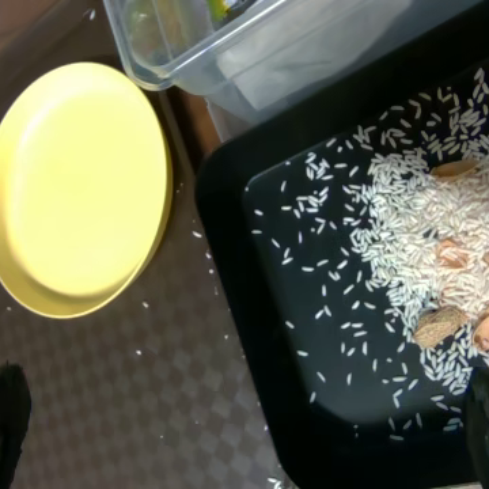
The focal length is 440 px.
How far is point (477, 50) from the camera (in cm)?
20.9
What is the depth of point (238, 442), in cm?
26.6
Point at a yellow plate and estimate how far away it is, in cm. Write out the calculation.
Location: (76, 181)
Opposite edges: (75, 64), (75, 315)
Apparent size = 315 - 64 = 251 px
Actual size: about 18.1 cm
Distance from the camera = focal length * actual size / apparent size = 440 * 18.1 / 251 = 31.7 cm
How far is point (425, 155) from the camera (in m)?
0.225
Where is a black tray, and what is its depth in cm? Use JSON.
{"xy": [336, 450], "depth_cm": 23.9}
